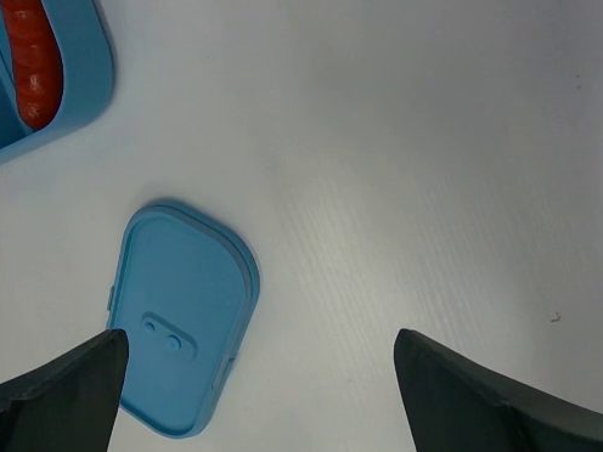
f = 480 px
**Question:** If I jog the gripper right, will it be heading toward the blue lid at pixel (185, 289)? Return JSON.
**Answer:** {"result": false}

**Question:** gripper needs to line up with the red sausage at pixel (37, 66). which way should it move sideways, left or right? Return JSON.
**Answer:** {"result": "left"}

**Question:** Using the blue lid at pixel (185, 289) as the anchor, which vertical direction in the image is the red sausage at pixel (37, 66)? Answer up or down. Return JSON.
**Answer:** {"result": "up"}

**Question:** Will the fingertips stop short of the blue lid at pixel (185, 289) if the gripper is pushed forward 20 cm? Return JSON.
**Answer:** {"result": false}

